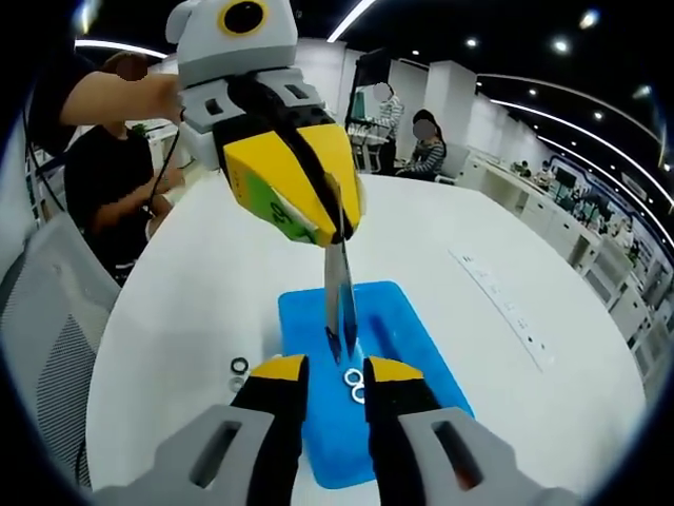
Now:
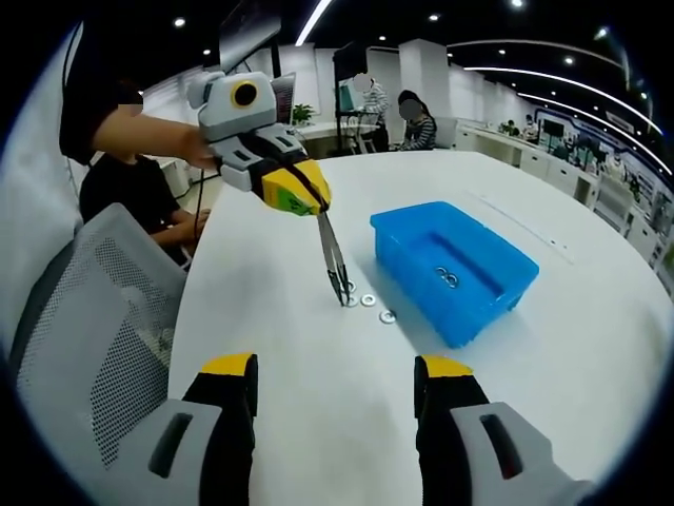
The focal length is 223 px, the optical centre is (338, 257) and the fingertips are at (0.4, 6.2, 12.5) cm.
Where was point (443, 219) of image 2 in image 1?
[387, 305]
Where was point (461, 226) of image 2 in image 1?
[403, 319]
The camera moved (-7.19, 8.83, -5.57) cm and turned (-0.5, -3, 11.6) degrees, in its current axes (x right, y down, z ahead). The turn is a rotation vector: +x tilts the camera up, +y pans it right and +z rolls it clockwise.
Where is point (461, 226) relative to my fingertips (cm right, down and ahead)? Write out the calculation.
In image 1: (403, 319)
Lens distortion: too large to triangulate
Depth by eye ≈ 25.6 cm
Right of the camera ≈ 16.0 cm
Down from the camera ≈ -4.1 cm
From the fingertips = (right, down, depth) - fingertips = (16.0, -4.1, 25.6) - (0.4, 6.2, 12.5) = (15.6, -10.3, 13.1) cm
If I closed now, would that point be between the fingertips? no
